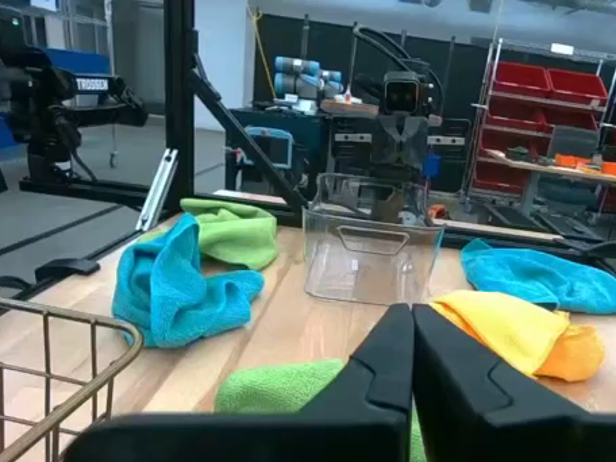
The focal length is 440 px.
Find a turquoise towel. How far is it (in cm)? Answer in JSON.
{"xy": [184, 305], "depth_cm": 38.7}
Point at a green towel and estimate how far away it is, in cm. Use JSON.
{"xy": [268, 389], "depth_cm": 26.0}
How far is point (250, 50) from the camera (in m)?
4.282
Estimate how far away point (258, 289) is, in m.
0.491
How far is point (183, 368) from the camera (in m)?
0.368
